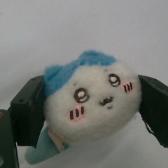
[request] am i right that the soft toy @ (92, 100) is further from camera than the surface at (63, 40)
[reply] No
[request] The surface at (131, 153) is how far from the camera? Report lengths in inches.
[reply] The camera is 5.4 in from the surface at (131, 153).
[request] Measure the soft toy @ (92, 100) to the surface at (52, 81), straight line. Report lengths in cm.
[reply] That's roughly 2.5 cm.
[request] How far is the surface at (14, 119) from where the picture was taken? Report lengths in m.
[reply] Looks like 0.068 m.
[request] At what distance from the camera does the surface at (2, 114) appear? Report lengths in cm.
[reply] Roughly 6.6 cm.
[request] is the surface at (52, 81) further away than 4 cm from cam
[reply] Yes
